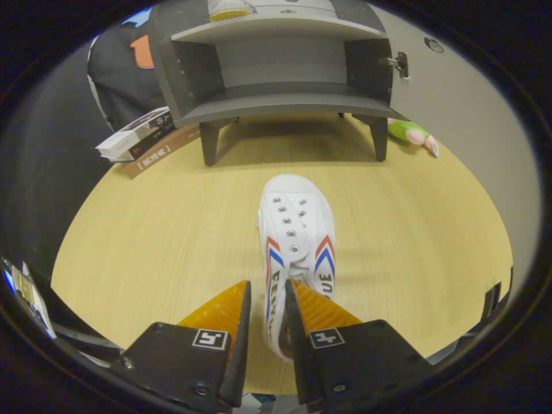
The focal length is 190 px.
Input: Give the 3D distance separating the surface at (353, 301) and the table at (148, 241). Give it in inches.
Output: approximately 11.1 inches
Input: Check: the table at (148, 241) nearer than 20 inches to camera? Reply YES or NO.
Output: YES
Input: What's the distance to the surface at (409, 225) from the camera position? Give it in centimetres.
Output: approximately 22.2 centimetres
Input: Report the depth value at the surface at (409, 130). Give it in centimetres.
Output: approximately 30.2 centimetres
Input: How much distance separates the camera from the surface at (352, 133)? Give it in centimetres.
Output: approximately 39.7 centimetres
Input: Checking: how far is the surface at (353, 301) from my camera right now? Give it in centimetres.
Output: approximately 16.1 centimetres
